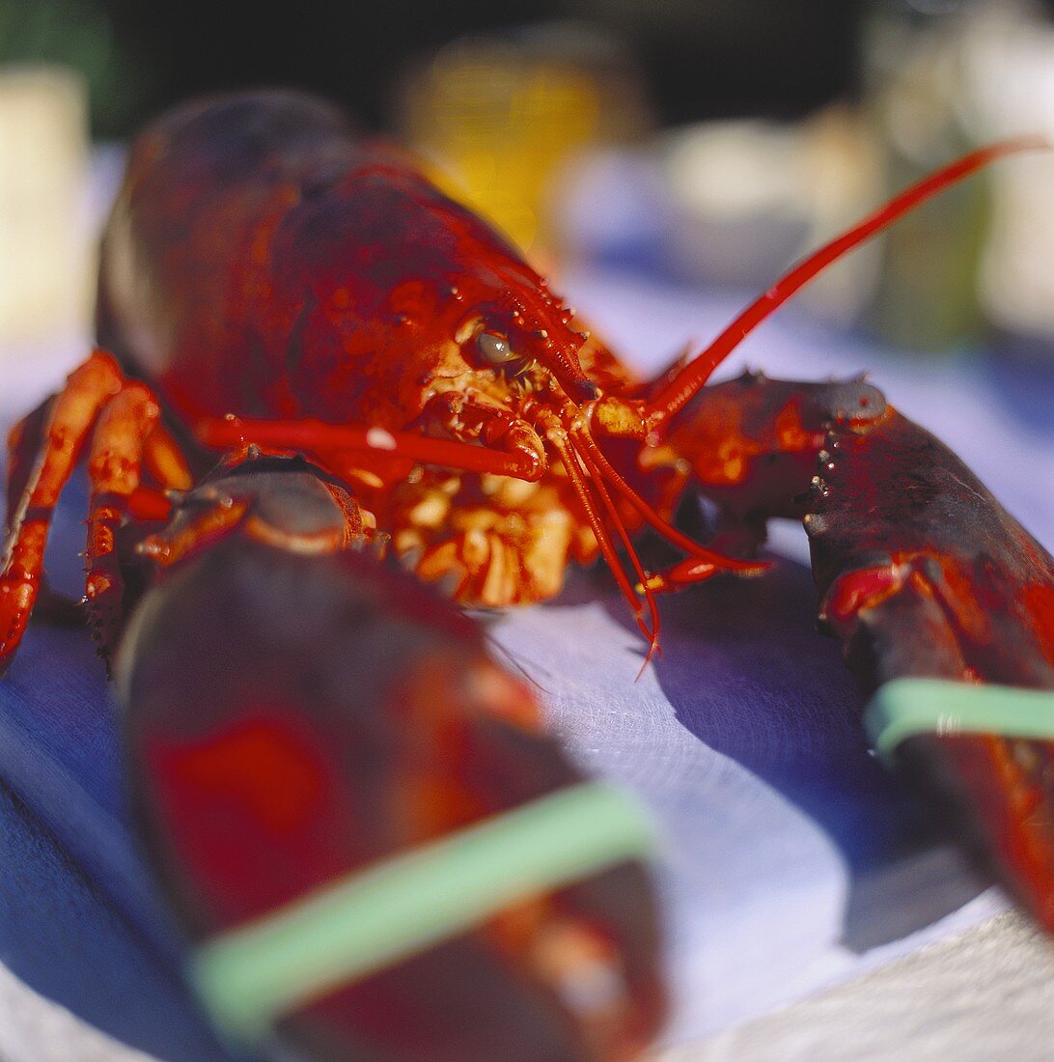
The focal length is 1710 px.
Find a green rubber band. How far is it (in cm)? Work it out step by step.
Pixel: (410, 904)
Endpoints: (200, 996), (636, 805)
Span in the image = √((636 − 200)² + (996 − 805)²) = 476 px
Actual span ≈ 7.5 cm
Depth = focal length × actual span ÷ span in the image = 1710 × 7.5 ÷ 476 = 26.9 cm
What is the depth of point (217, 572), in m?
0.307
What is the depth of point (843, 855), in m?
0.323
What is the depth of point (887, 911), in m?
0.325
